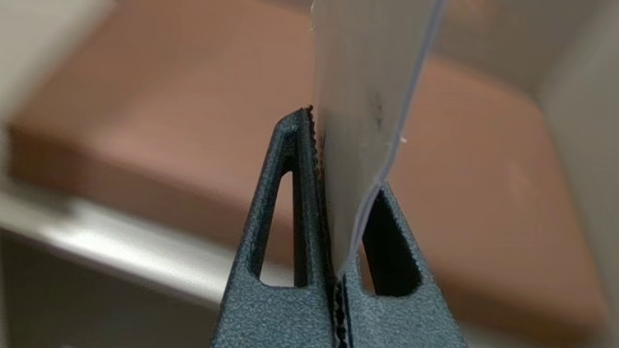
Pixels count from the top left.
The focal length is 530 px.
Prompt: i need the depth for pixel x=576, y=186
Use cm. Number only.
Response: 74.4

Prompt: Determine whether pixel x=611, y=108 or pixel x=74, y=154 is closer to the camera.
Response: pixel x=74, y=154

Prompt: Which one is more in the foreground, pixel x=188, y=152 or pixel x=532, y=53?
Response: pixel x=188, y=152

Prompt: Determine whether pixel x=568, y=279 or pixel x=44, y=129 is closer to the camera.
Response: pixel x=44, y=129

